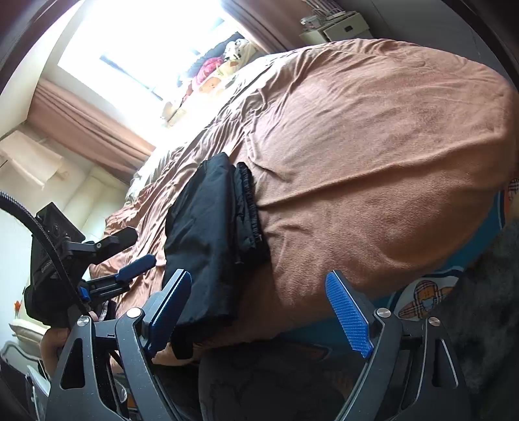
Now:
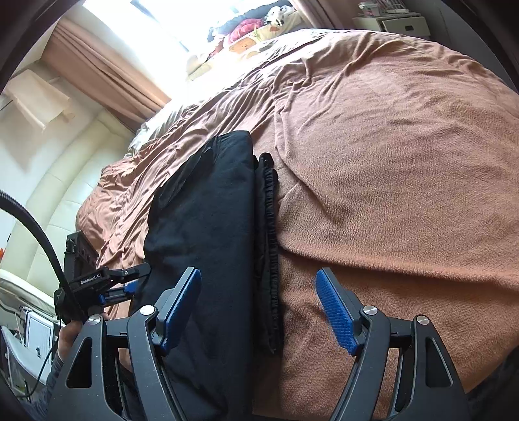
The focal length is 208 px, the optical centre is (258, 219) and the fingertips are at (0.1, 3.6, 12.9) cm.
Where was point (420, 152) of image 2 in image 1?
[334, 125]
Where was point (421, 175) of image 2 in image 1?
[335, 137]
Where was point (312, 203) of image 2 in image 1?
[274, 178]
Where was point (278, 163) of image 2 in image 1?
[251, 166]
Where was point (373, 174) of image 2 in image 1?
[306, 149]
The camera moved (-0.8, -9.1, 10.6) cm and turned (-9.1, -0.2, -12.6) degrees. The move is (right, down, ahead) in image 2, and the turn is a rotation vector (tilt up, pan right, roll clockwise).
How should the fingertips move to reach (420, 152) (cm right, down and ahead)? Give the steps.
Same point in image 1: (334, 125)
Lens distortion: too large to triangulate
Depth by eye: about 14.9 cm
Right of the camera: about 16.0 cm
Down from the camera: about -6.6 cm
Offset = (right, down, depth) - fingertips = (16.0, -6.6, 14.9) - (0.1, 3.6, 12.9) = (15.9, -10.2, 2.0) cm
Would closing now pinch that exact spot? no
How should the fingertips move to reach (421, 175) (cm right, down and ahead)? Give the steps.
Same point in image 1: (335, 137)
Lens distortion: too large to triangulate
Depth by eye: about 14.2 cm
Right of the camera: about 14.9 cm
Down from the camera: about -4.0 cm
Offset = (right, down, depth) - fingertips = (14.9, -4.0, 14.2) - (0.1, 3.6, 12.9) = (14.8, -7.6, 1.3) cm
Would closing now pinch that exact spot? no
